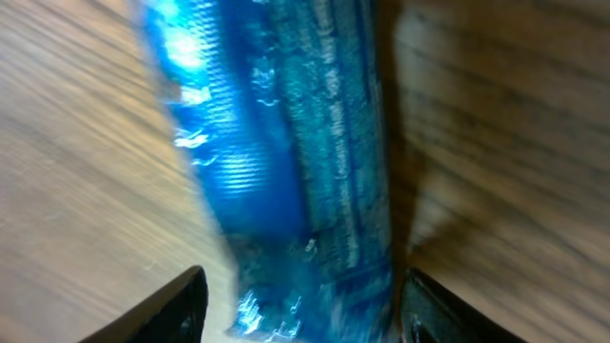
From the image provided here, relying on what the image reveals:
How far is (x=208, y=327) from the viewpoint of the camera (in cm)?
16.3

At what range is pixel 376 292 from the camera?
3.67 inches

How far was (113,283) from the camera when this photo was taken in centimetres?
18.0

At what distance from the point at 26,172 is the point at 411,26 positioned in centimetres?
19.4

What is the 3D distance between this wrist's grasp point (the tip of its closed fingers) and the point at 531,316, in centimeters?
7.2

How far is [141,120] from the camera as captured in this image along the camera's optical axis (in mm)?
116

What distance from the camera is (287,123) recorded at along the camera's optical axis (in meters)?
0.070

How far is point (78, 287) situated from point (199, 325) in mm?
161

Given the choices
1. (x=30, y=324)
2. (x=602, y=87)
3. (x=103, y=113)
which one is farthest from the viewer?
(x=30, y=324)

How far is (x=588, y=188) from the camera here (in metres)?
0.075

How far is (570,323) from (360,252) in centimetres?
6.8

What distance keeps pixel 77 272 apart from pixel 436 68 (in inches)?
8.83

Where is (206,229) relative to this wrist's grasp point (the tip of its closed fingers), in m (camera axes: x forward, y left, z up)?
(0.035, 0.040, 0.010)

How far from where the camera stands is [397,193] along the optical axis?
9.3 centimetres

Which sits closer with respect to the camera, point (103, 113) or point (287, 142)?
point (287, 142)

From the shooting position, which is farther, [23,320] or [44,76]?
[23,320]

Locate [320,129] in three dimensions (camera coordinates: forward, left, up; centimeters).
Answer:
(7.2, -0.4, 1.0)

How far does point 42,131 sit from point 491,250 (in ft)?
0.610

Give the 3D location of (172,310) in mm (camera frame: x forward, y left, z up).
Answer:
(73, 31, -33)

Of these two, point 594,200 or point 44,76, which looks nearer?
point 594,200

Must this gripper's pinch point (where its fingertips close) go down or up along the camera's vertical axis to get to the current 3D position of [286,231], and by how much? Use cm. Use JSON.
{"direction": "up", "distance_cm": 1.9}

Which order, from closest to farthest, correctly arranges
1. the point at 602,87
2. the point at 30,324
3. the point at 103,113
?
the point at 602,87 < the point at 103,113 < the point at 30,324

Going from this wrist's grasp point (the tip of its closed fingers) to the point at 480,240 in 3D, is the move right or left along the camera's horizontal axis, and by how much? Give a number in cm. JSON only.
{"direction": "right", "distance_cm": 5.3}

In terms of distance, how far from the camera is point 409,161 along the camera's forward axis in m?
0.087

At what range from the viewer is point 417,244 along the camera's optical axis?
0.098m

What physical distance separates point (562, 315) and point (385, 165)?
0.071m

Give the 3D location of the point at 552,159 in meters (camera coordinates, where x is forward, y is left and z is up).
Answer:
(0.075, -0.061, 0.003)
